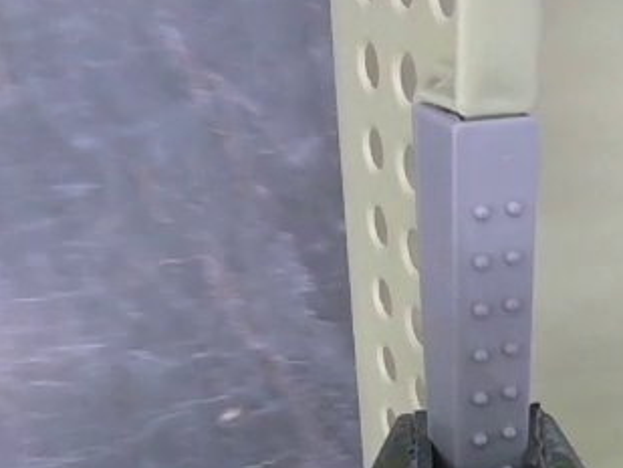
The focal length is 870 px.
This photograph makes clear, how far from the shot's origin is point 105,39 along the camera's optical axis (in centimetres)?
27.2

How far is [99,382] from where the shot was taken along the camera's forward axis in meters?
0.280

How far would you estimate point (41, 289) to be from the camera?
0.276 meters

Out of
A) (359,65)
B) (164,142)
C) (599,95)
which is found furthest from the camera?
(164,142)

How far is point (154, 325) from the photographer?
28.0 centimetres

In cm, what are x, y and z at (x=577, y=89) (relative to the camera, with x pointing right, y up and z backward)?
(5.9, 3.3, -19.2)

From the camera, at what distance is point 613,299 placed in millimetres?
211

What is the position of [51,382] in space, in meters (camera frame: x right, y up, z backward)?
(-0.076, -0.045, -0.279)

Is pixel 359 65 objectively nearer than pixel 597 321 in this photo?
Yes

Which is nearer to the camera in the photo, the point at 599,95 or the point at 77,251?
the point at 599,95

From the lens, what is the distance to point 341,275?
0.285 meters

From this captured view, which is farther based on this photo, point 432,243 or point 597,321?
point 597,321

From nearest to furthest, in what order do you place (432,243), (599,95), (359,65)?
(432,243)
(359,65)
(599,95)

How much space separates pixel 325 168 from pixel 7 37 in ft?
0.307

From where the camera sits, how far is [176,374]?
0.282 metres

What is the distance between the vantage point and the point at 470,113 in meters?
0.111

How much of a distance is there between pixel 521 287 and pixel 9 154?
195mm

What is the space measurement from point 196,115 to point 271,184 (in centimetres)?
2.9

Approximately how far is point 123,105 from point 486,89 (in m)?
0.180

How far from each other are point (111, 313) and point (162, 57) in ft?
0.253

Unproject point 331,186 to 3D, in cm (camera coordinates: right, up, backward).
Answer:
(0.7, 1.4, -28.2)

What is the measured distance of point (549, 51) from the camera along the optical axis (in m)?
0.187
